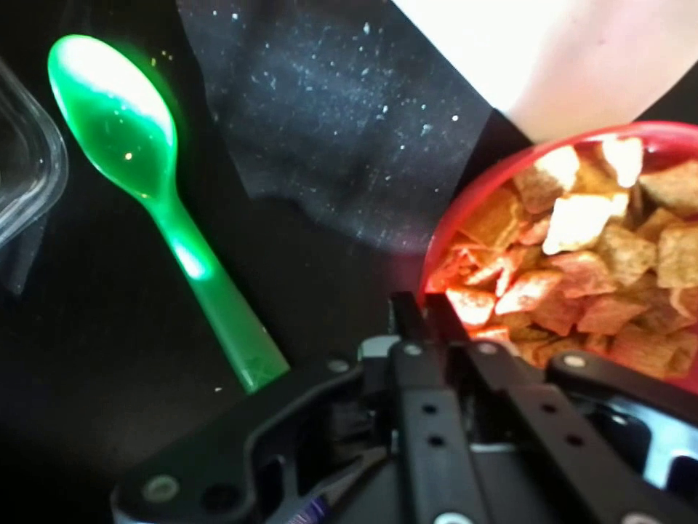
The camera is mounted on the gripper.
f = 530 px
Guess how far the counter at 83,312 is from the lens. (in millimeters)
approx. 213 millimeters
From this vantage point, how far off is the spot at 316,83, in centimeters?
approx. 18.2 centimeters
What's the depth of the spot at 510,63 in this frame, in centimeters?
approx. 18.1 centimeters
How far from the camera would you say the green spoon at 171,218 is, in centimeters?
approx. 18.7 centimeters
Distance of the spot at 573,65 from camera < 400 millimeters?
yep
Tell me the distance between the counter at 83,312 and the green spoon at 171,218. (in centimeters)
approx. 6.4 centimeters
